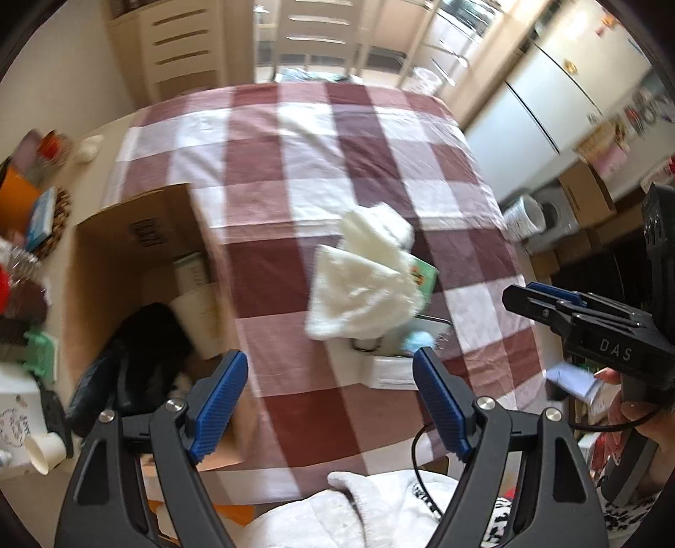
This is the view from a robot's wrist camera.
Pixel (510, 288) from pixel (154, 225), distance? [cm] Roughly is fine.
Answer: 31 centimeters
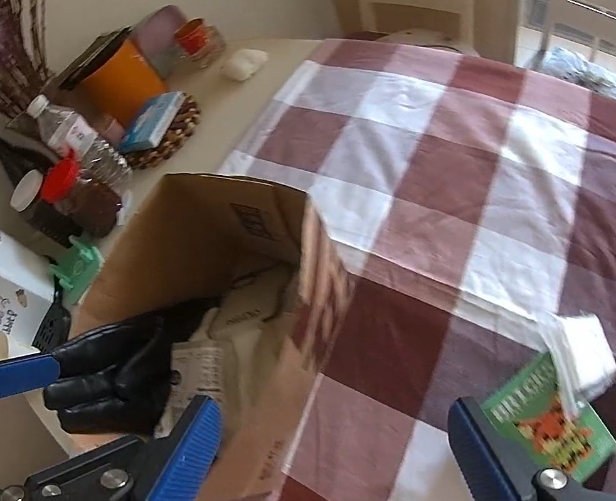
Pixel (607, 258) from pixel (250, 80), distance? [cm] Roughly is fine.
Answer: 55 centimeters
